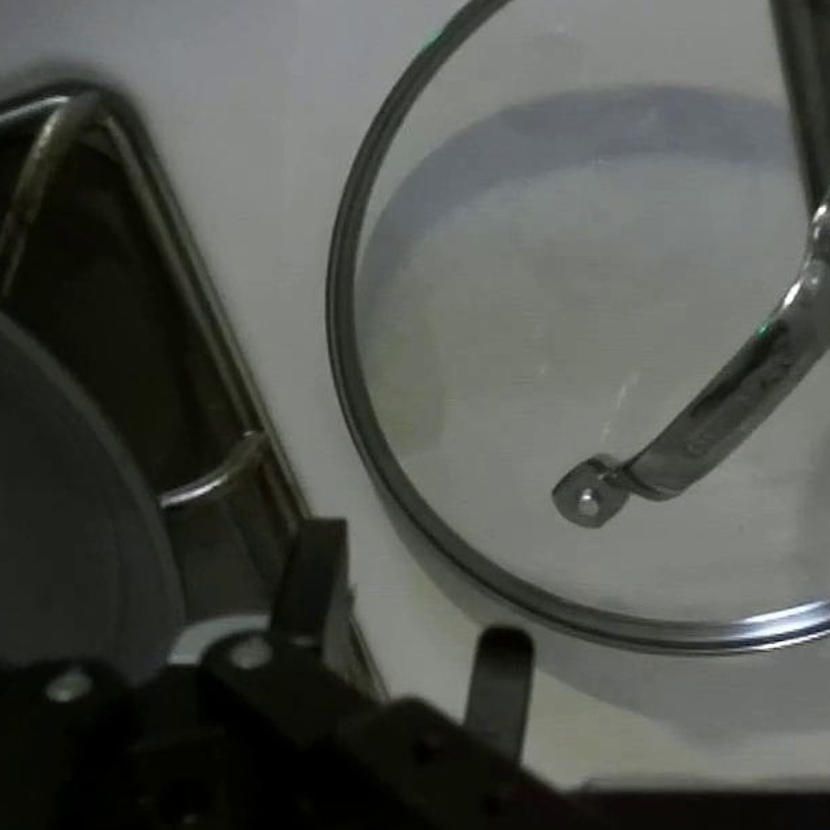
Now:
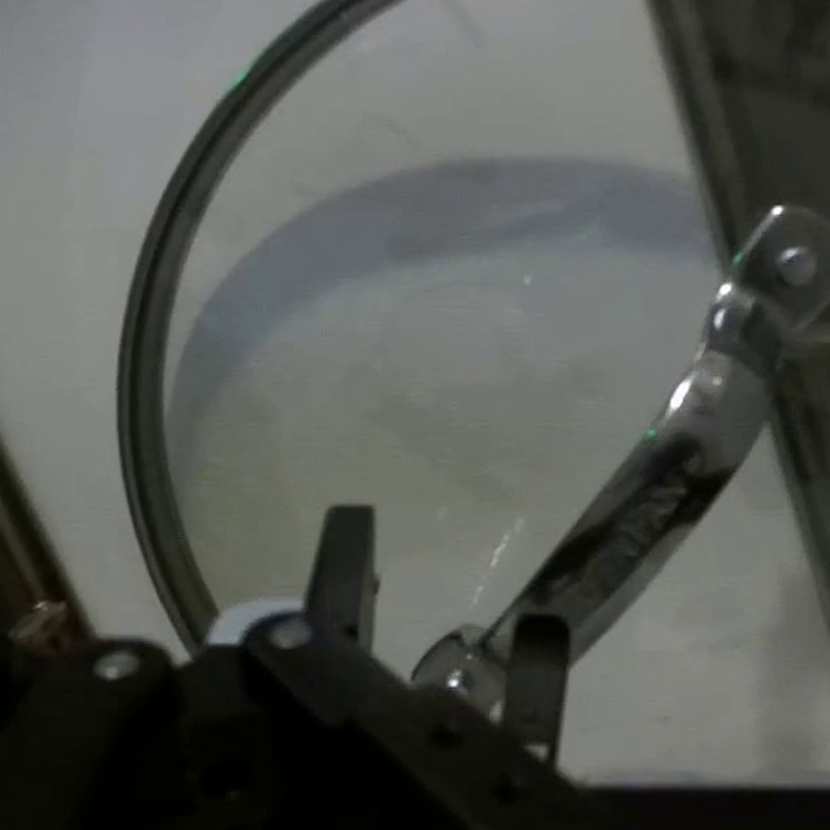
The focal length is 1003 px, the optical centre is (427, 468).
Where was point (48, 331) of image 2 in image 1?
[265, 215]
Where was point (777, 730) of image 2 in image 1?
[808, 547]
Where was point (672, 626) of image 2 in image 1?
[736, 462]
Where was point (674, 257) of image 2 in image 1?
[766, 166]
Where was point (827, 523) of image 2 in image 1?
out of view
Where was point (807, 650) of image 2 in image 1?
out of view
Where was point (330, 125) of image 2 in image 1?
[501, 49]
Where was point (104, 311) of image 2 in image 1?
[310, 199]
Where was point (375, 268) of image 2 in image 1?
[528, 169]
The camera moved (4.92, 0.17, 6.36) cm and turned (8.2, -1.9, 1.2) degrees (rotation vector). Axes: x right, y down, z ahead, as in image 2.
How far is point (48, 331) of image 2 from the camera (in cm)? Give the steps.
Same point in image 1: (265, 215)
Lens distortion: small
Corrected for the turn = (265, 215) rotated by (-8.2, 1.9, -1.2) degrees = (299, 367)
Parallax in x = 299 - 48 = 251 px
Pixels from centre = 299 - 427 = -128 px
Depth = (focal length · move right - pixels from centre · move ahead) / parallax = (1003 · 4.92 - (-128) · 6.36) / 251 = (4934.76 - (-814.08)) / 251 = 5748.84 / 251 = 22.9 cm
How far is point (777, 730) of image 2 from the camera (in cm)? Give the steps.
Same point in image 1: (808, 547)
Lens distortion: small
Corrected for the turn = (808, 547) rotated by (-8.2, 1.9, -1.2) degrees = (858, 687)
Parallax in x = 858 - 777 = 81 px
Pixels from centre = 858 - 427 = 431 px
Depth = (focal length · move right - pixels from centre · move ahead) / parallax = (1003 · 4.92 - 431 · 6.36) / 81 = (4934.76 - 2741.16) / 81 = 2193.6 / 81 = 27.1 cm
